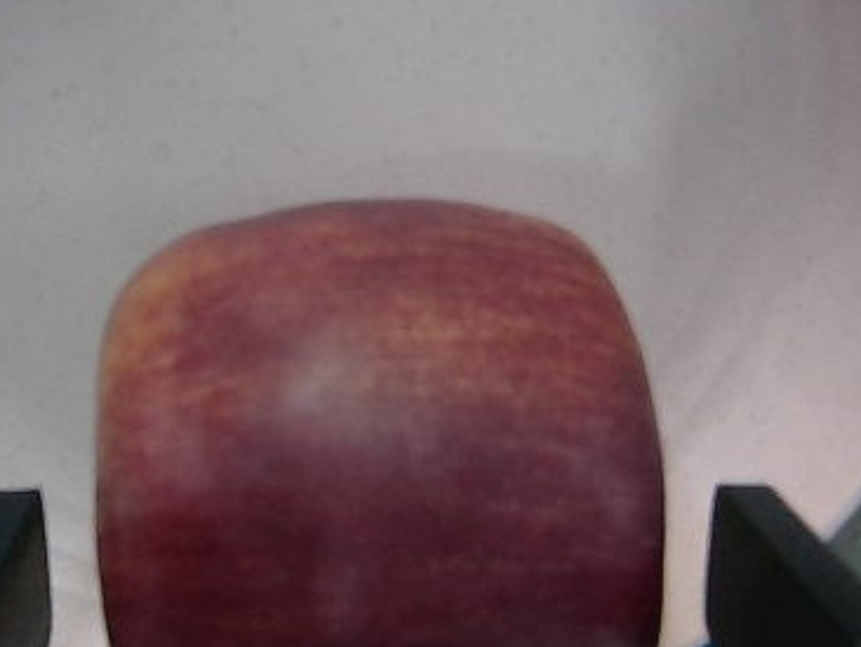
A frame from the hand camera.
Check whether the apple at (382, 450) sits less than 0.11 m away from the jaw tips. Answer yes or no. Yes
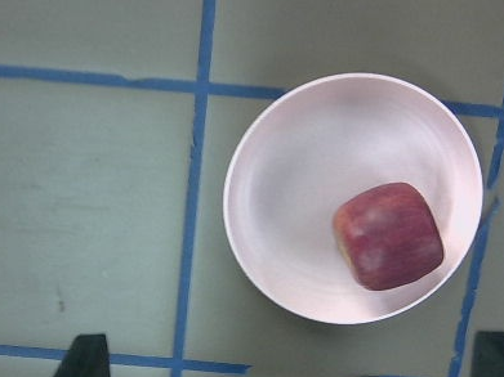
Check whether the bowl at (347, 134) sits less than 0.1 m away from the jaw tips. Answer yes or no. No
